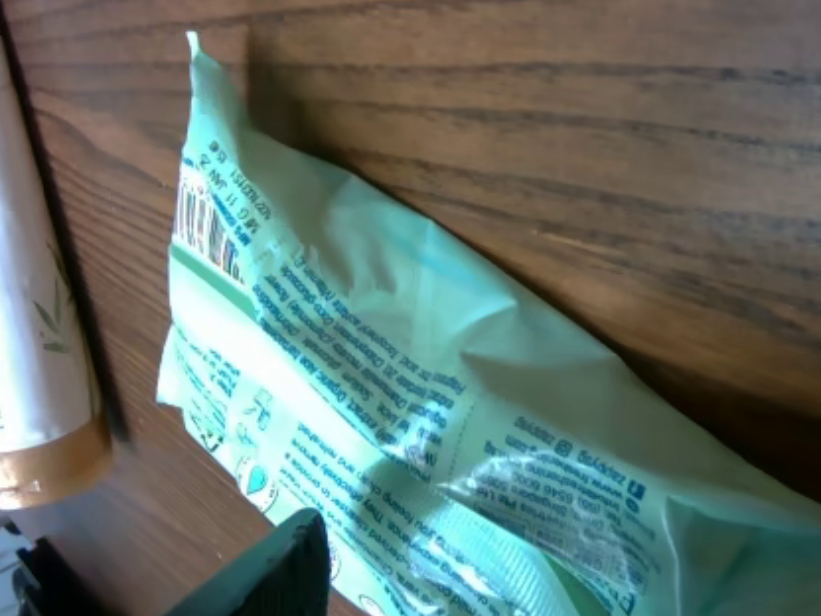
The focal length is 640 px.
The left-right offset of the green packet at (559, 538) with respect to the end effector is 0.8 cm to the right.
